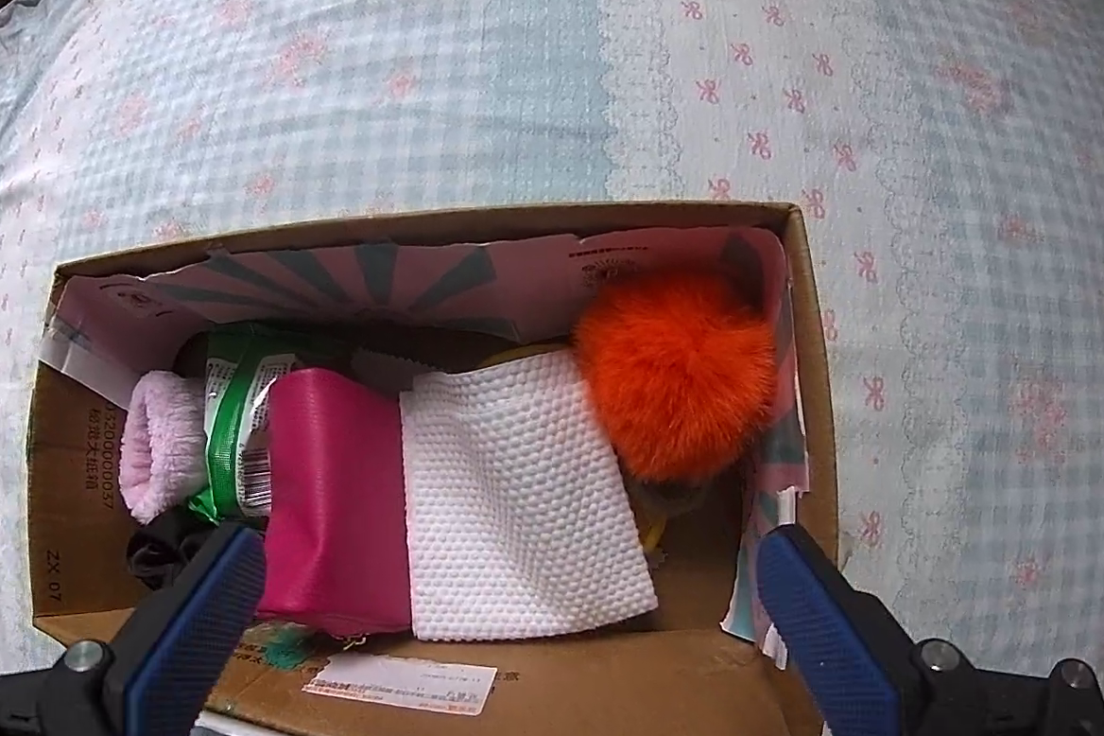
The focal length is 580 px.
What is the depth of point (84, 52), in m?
0.415
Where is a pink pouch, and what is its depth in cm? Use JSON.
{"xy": [336, 535], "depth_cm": 19.2}
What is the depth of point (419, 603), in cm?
21.3
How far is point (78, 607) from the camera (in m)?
0.205
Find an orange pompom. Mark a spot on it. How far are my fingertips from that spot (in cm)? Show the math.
Where the fingertips would meet: at (513, 526), depth ≈ 12.9 cm
Orange pompom: at (677, 360), depth ≈ 17.3 cm
Ahead = object depth - fingertip depth = 17.3 - 12.9 = 4.4 cm
Right of the fingertips ≈ 5.1 cm
Down from the fingertips ≈ -3.8 cm
Total distance = √(ahead² + right² + down²) = √(4.4² + 5.1² + (-3.8)²) = 7.7 cm
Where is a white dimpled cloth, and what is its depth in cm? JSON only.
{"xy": [519, 514], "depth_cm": 20.3}
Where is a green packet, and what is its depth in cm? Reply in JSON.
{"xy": [251, 356], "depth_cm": 25.4}
